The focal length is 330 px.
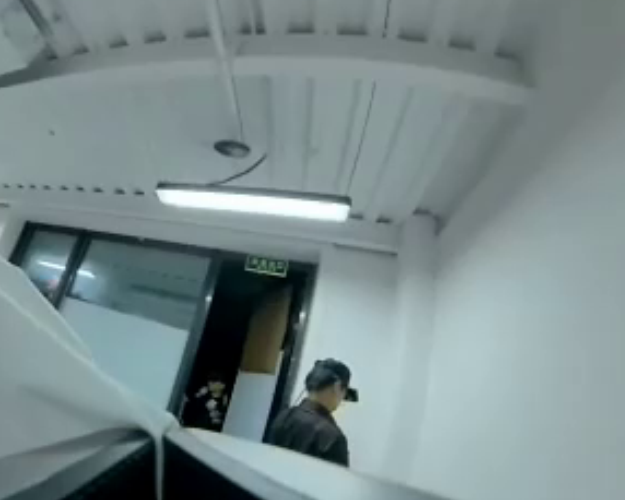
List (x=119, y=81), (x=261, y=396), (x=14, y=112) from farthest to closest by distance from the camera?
1. (x=261, y=396)
2. (x=14, y=112)
3. (x=119, y=81)

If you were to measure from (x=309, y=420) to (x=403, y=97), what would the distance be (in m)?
1.64

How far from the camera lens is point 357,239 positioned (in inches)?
111.28

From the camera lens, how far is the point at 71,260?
9.492ft

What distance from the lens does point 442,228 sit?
8.388 ft

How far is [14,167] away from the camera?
2.38 meters

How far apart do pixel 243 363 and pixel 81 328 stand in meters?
1.66

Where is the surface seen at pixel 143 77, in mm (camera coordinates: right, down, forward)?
(-773, -899, 1410)

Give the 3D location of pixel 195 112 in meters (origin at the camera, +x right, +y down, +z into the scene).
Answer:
(-0.676, -0.885, 1.924)

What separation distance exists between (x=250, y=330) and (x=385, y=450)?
62.24 inches

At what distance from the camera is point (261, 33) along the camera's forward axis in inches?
57.87

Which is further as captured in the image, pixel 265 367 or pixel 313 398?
pixel 265 367

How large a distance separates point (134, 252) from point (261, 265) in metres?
1.43

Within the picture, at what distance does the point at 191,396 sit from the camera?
2.62 m

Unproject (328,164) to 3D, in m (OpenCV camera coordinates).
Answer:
(0.125, -0.573, 2.332)

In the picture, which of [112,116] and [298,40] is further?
[112,116]

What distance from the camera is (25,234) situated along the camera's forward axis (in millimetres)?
2970

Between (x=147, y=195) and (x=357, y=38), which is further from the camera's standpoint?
(x=147, y=195)

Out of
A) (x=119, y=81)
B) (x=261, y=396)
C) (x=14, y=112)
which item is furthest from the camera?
(x=261, y=396)

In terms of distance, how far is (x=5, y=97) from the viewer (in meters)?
1.37

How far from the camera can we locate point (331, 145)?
2.17 m

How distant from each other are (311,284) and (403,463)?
5.159 feet

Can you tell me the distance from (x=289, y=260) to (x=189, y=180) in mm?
1149
